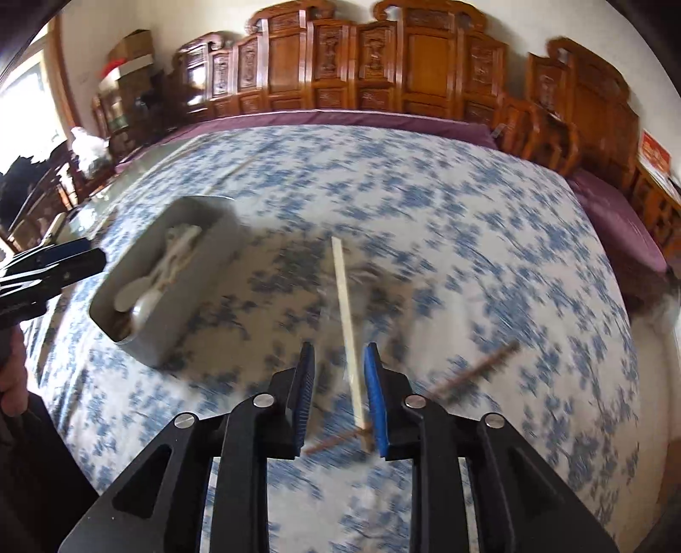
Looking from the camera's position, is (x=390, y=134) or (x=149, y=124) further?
(x=149, y=124)

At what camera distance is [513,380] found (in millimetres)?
182

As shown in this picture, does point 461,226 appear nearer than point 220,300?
No

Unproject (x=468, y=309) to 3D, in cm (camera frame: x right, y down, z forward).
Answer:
(12.4, 2.2, 23.0)

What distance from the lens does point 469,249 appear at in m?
0.277

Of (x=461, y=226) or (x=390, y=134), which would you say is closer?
(x=461, y=226)

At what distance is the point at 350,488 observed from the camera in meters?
0.146

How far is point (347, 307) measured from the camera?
23.5 cm

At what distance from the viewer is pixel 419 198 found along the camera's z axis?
0.342 m

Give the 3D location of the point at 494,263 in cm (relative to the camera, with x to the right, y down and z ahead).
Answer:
(17.8, -2.7, 26.2)

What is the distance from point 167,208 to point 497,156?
62.8cm

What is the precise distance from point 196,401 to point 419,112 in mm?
1250

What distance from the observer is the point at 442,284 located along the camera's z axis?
25.0cm

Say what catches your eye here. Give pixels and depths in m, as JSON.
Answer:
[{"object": "pale chopstick", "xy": [347, 323], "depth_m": 0.225}]

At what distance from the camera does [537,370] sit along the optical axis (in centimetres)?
18.2

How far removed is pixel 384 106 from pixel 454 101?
321 millimetres

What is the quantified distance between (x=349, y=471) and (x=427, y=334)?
131mm

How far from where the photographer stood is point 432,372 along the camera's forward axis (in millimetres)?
197
